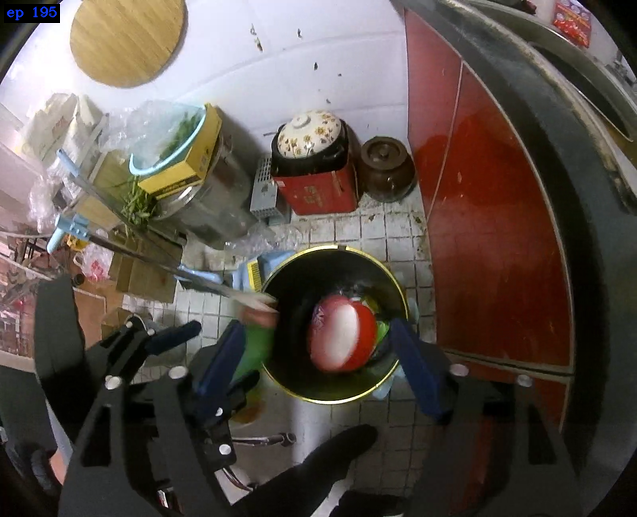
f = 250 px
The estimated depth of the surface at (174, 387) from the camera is 6.4 cm.
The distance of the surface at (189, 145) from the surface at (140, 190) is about 25.9 cm.
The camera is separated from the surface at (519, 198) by 18.4 cm.
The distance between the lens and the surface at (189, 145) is 57.5 cm.
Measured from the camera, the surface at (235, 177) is 84.2 cm away.
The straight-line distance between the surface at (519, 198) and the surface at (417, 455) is 86.5 cm.
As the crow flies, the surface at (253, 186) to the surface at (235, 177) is 10.1 cm.
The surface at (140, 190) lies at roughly 64.1 cm from the camera.
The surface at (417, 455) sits 60.2 cm from the camera.
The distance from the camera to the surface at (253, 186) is 93.2 cm.
